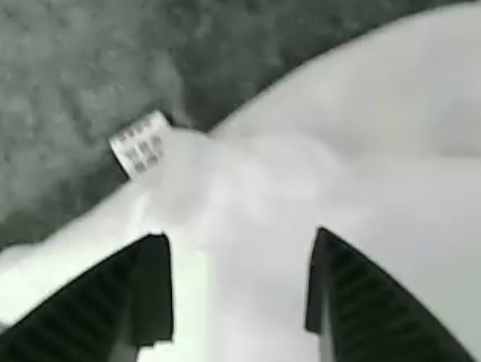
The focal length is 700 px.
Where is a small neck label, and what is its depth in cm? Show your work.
Location: (140, 146)
Opposite edges: (118, 161), (170, 127)
Apparent size = √((170 − 118)² + (161 − 127)²) = 62 px
True size ≈ 1.4 cm
Distance from the camera = focal length × true size / apparent size = 700 × 1.4 / 62 = 15.8 cm
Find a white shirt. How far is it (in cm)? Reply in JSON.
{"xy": [464, 173], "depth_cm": 16.2}
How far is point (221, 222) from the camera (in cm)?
16.6
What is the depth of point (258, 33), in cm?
15.0
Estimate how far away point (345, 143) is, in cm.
15.9
